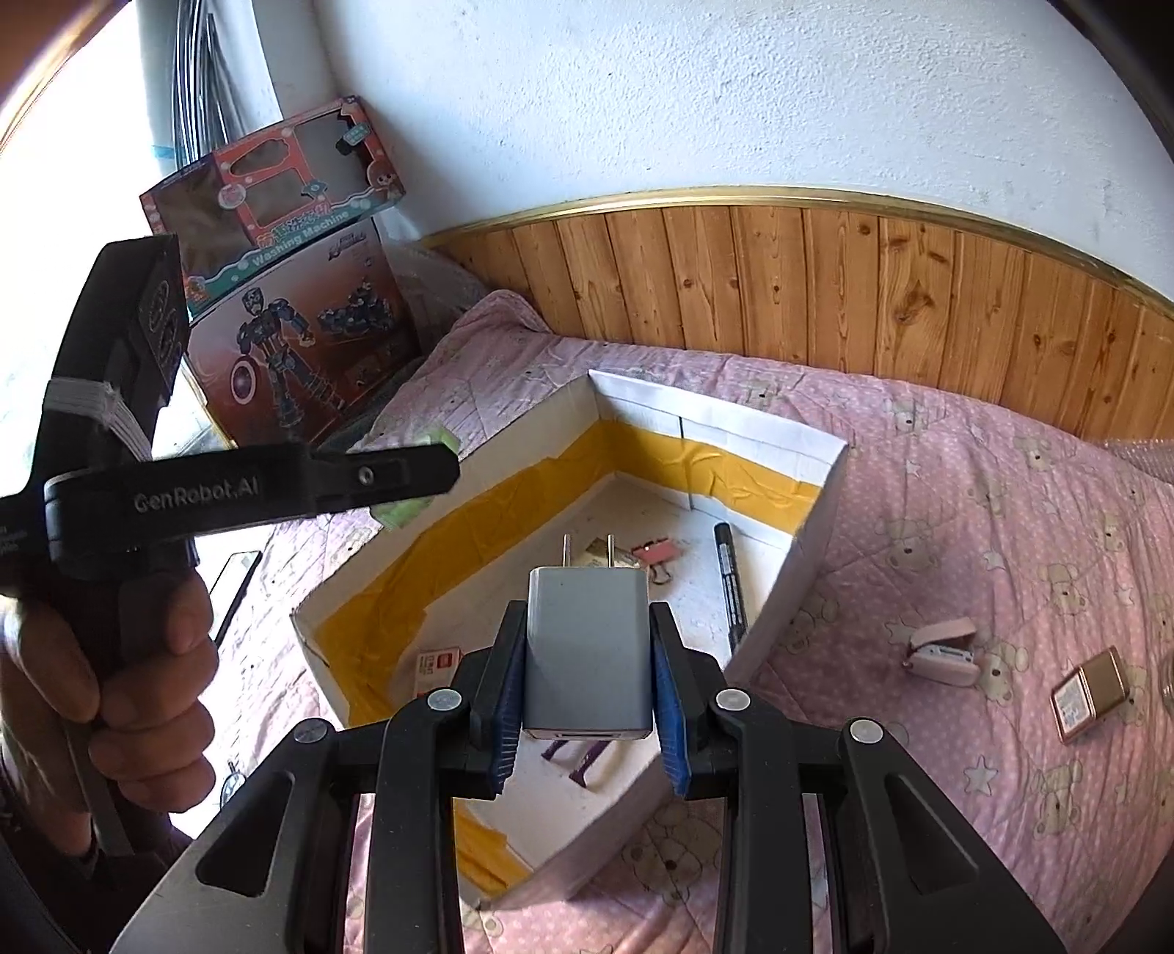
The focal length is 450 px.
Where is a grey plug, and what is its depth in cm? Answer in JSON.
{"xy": [589, 650], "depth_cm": 10.1}
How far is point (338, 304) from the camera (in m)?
0.676
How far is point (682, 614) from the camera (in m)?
0.321
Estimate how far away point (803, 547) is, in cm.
21.6
